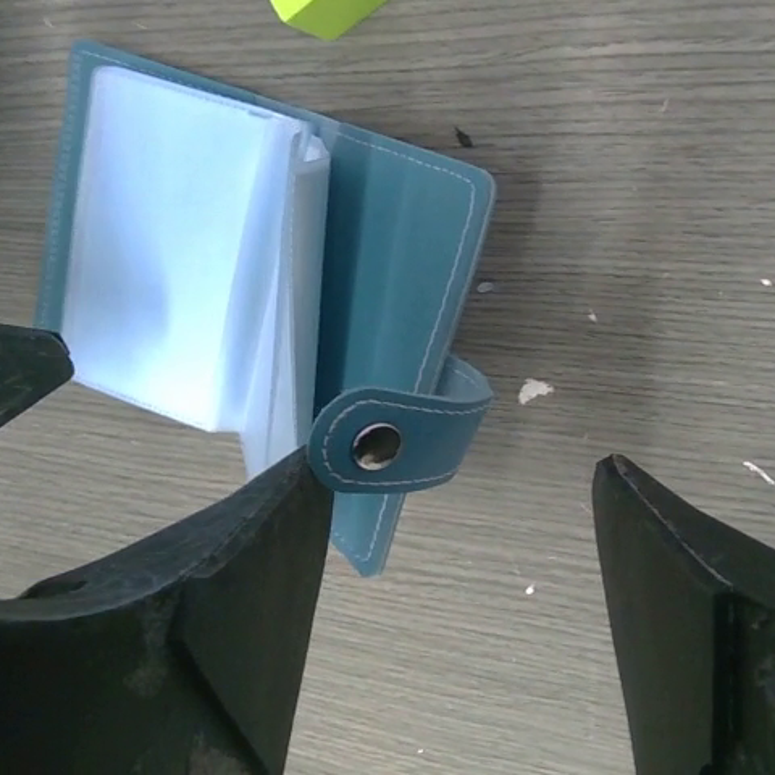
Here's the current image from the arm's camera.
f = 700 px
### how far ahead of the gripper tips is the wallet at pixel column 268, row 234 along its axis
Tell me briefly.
75mm forward.

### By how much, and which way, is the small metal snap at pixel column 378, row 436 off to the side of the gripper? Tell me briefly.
Close to 15mm to the left.

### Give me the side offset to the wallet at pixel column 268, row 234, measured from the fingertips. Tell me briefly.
Something like 55mm to the left.

